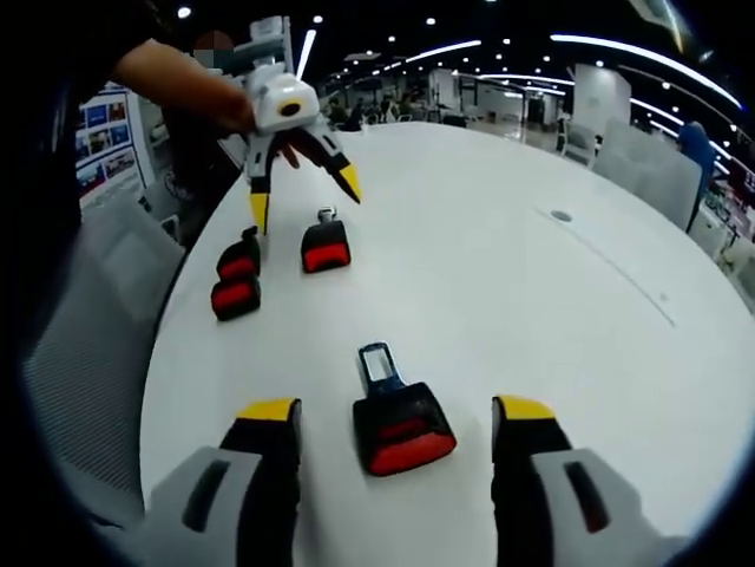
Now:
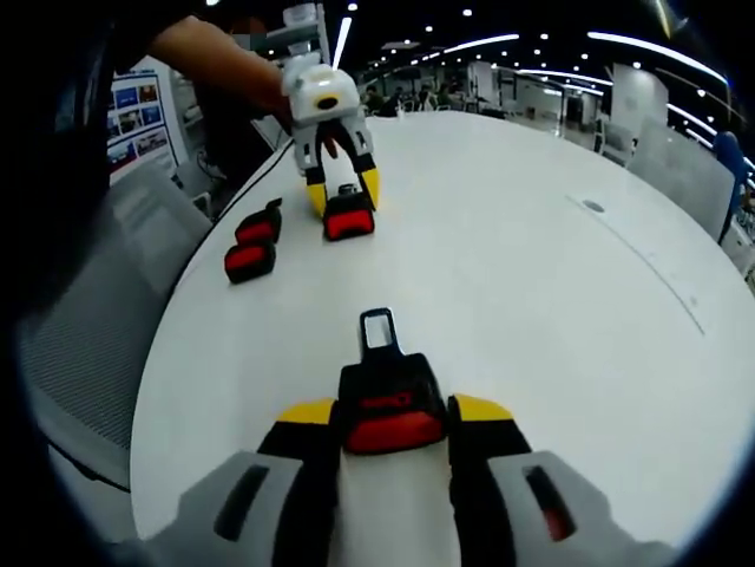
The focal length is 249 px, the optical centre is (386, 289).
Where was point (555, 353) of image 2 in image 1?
[536, 365]
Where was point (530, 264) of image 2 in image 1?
[506, 282]
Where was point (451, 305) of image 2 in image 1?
[437, 331]
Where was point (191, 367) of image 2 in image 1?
[192, 411]
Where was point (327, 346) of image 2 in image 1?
[327, 381]
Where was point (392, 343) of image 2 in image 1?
[393, 375]
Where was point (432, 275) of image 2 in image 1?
[416, 303]
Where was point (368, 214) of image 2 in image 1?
[345, 247]
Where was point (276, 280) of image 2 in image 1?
[264, 316]
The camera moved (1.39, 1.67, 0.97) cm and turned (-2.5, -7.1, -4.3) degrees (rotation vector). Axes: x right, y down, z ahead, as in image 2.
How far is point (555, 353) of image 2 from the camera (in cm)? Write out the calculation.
In image 1: (536, 365)
Lens distortion: too large to triangulate
Depth by eye ≈ 13.3 cm
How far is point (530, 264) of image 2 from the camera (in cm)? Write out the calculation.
In image 1: (506, 282)
Lens distortion: too large to triangulate
Depth by eye ≈ 19.6 cm
